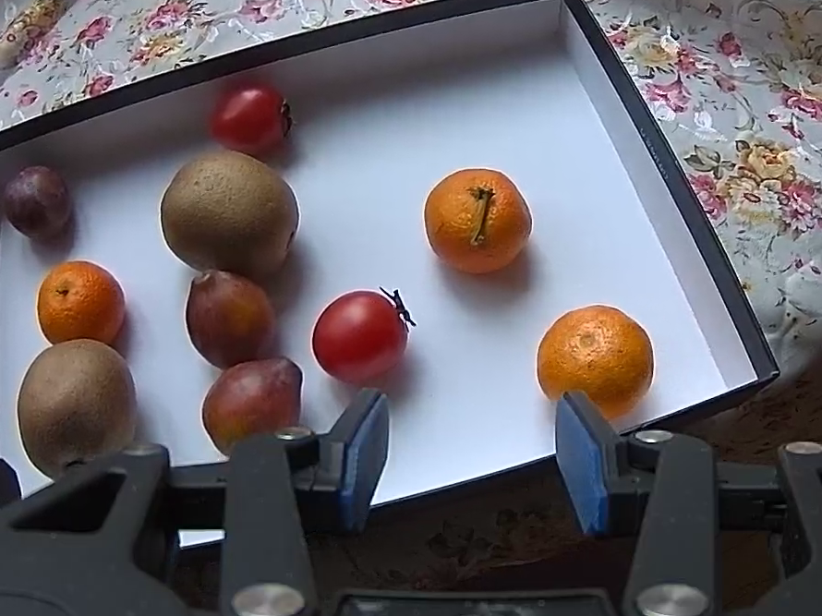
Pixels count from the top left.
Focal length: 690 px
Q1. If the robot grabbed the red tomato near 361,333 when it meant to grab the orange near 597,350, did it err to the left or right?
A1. left

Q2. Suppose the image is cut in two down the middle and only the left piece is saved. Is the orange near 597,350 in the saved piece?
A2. no

